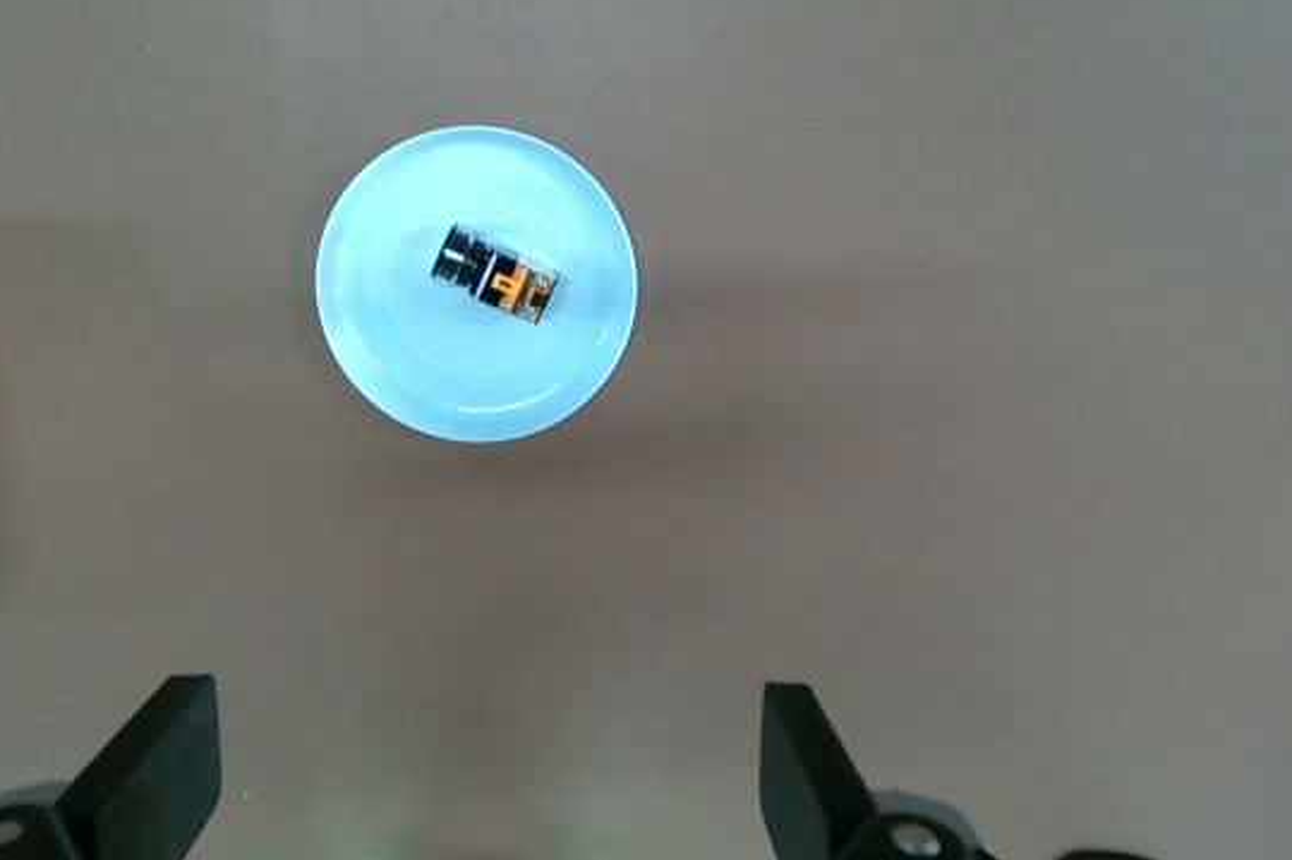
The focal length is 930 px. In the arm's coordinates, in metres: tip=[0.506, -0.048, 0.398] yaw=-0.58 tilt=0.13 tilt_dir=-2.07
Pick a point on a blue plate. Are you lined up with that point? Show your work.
Blue plate: pixel (461, 370)
Spot straight below the gripper: (526, 314)
Gap right in the picture: about -0.041 m
Gap up in the picture: about -0.040 m
Picture right, in the arm's axes = (cos(yaw), sin(yaw)) = (cos(-0.58), sin(-0.58)) = (0.836, -0.548)
Picture up, in the arm's axes = (-sin(yaw), cos(yaw)) = (0.548, 0.836)
Move = gap right * picture right + gap up * picture up = -0.041 * (0.836, -0.548) + (-0.040) * (0.548, 0.836) = (-0.056, -0.011) m
Target = tip + move = (0.506, -0.048) + (-0.056, -0.011) = (0.450, -0.059) m
Length of the move = sqrt((-0.056)^2 + (-0.011)^2) = 0.057 m
Lined up (within 0.02 m)? 0.057 >= 0.02, so no
